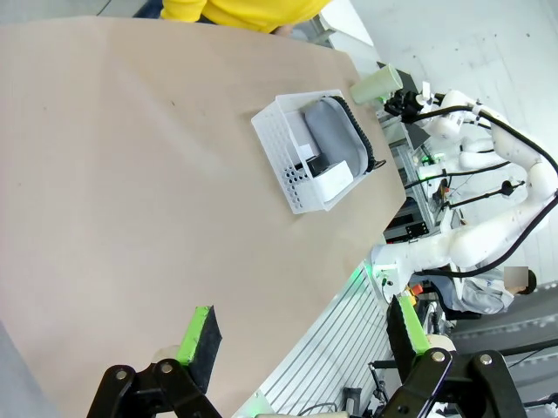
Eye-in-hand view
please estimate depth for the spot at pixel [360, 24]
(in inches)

About 56.0 in from the camera.

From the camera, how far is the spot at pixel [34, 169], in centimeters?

Approximately 26.6 cm.

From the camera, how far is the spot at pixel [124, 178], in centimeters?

Maybe 35.1 cm.

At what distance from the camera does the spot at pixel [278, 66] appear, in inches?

It's about 26.6 in away.

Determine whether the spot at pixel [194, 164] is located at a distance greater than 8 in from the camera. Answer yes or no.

Yes

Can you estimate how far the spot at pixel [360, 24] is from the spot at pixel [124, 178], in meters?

My estimate is 1.559 m.

